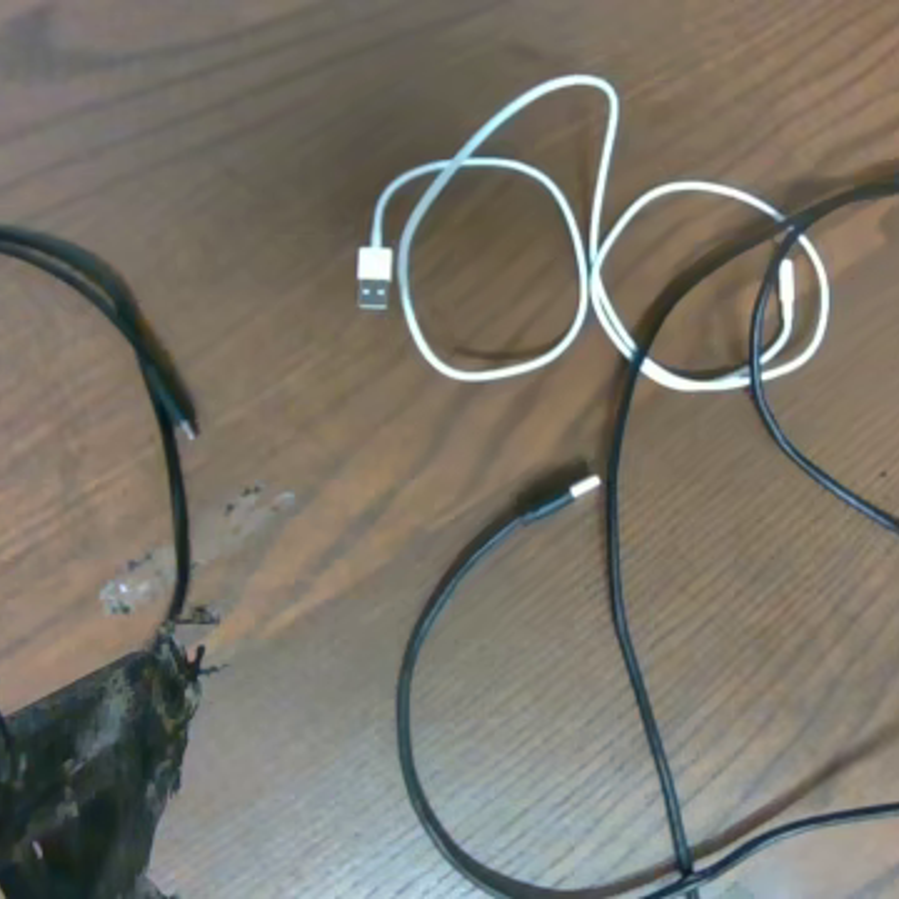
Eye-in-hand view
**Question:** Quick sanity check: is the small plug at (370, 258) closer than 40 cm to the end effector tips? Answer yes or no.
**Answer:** Yes

